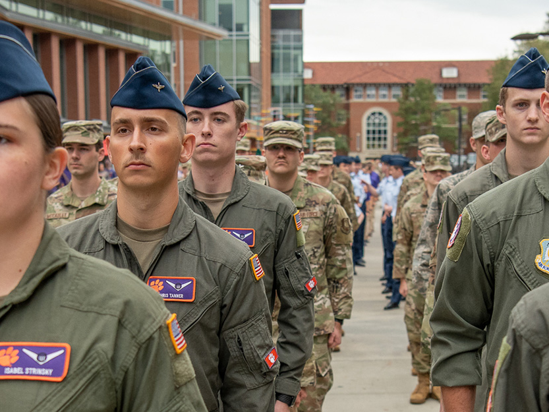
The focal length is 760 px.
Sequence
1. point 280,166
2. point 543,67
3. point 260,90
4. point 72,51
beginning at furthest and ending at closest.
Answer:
point 260,90 → point 72,51 → point 280,166 → point 543,67

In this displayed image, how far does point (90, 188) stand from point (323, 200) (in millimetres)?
1969

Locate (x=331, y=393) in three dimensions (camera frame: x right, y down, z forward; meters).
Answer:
(0.56, 1.87, 7.55)

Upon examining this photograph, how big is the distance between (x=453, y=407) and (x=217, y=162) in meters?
2.35

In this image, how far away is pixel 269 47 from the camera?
56067mm

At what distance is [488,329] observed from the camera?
2918 mm

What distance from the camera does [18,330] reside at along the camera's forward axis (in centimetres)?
182

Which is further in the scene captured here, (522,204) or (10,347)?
(522,204)

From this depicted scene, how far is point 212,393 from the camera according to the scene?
3.14 metres

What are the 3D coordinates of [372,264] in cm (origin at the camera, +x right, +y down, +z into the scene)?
(225, 133, 1734)

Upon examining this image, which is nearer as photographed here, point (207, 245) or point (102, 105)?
point (207, 245)

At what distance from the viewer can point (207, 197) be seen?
4.81 metres

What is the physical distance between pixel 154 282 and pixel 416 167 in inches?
468

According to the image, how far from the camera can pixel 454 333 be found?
113 inches

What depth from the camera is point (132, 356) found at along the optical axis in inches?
72.0

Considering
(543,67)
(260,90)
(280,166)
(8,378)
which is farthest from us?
(260,90)

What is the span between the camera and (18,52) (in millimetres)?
1902

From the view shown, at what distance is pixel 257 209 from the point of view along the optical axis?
14.9 ft

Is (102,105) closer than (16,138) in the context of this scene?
No

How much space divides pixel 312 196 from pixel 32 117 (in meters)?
4.76

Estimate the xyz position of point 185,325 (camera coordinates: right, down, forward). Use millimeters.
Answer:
(-360, 485, 3069)

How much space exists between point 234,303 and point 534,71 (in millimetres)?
2367

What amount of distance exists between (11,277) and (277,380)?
215 centimetres
